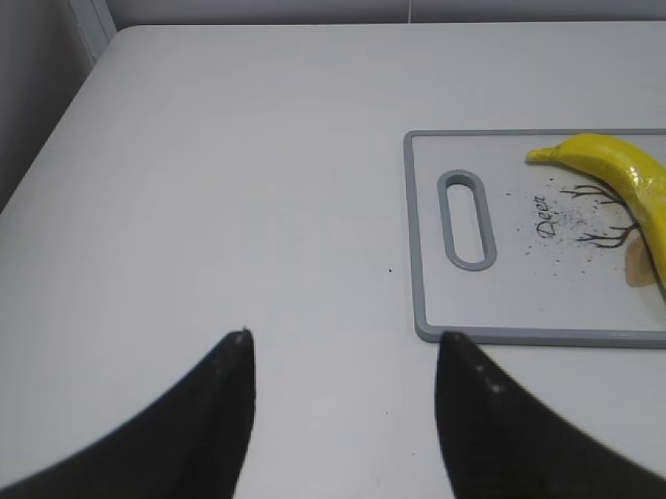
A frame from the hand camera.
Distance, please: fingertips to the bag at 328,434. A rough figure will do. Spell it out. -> not in this picture
Point to the board. -> 542,334
